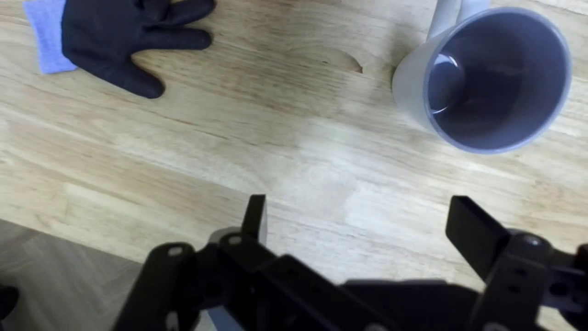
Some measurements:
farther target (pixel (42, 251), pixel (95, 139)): pixel (42, 251)
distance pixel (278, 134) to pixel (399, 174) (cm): 13
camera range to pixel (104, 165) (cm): 38
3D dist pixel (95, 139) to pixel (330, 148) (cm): 26
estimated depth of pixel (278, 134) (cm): 35
